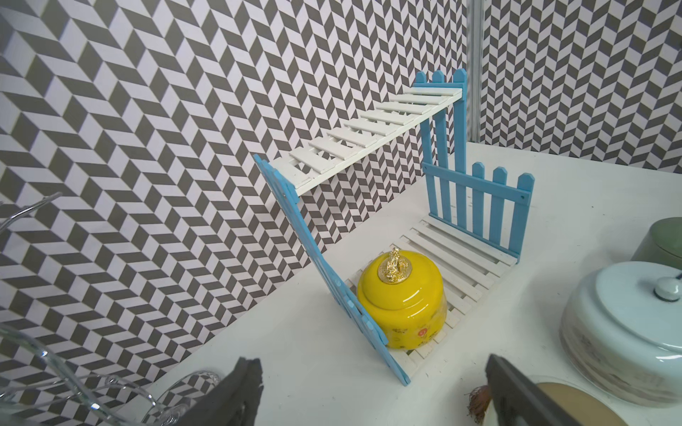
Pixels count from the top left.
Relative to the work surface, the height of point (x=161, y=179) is 11.2 inches.
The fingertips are 11.3 inches off the work surface.
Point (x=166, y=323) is 2.9 inches above the work surface.
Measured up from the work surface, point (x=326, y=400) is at 0.0 inches.
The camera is 15.1 inches above the work surface.
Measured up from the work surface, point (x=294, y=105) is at 11.7 inches.
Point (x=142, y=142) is 13.2 inches above the work surface.
